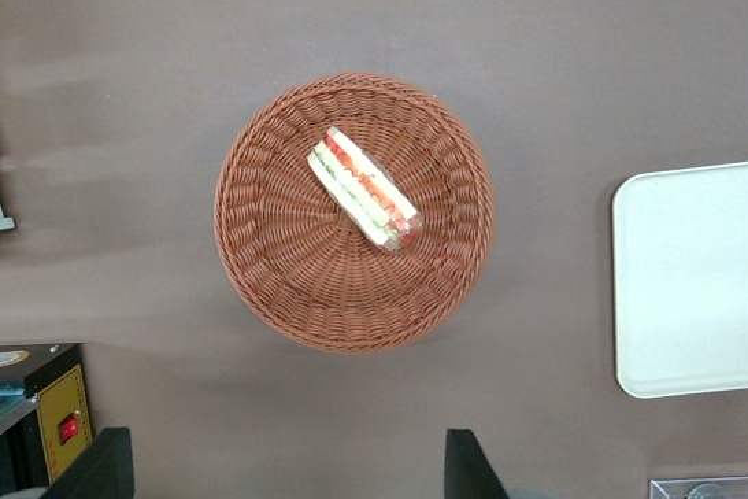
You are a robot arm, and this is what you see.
Work out the camera-relative left/right, up/down and forward/back move that takes the basket at column 289, row 274 to the spot where the sandwich at column 363, row 185 is. I need it in meters.
Answer:
0.079 to the right, 0.087 up, 0.105 back
Quick check: is the basket at column 289, row 274 too wide for fingers that open to 0.1 meters? Reply YES or NO.
Answer:
YES.
